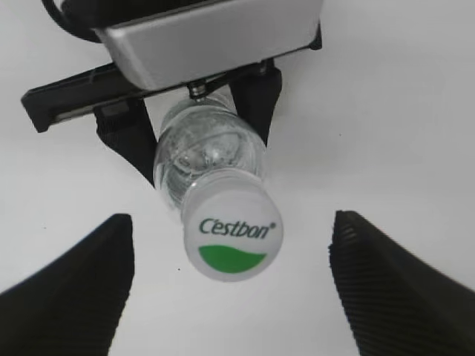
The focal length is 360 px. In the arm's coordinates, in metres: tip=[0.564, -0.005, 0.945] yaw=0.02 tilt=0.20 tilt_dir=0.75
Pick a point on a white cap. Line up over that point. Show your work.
White cap: at (231, 234)
Where the gripper would land: (235, 240)
Gap right in the picture ≈ -0.003 m
Gap up in the picture ≈ 0.007 m
Picture right, in the arm's axes = (cos(yaw), sin(yaw)) = (cos(0.02), sin(0.02)) = (1.000, 0.020)
Picture up, in the arm's axes = (-sin(yaw), cos(yaw)) = (-0.020, 1.000)
Move = gap right × picture right + gap up × picture up = -0.003 × (1.000, 0.020) + 0.007 × (-0.020, 1.000) = (-0.003, 0.007) m
New position = tip + move = (0.564, -0.005) + (-0.003, 0.007) = (0.561, 0.002) m
Length of the move = √((-0.003)² + 0.007²) = 0.008 m
Lined up to begin with (within 0.02 m)? 0.008 < 0.02, so yes
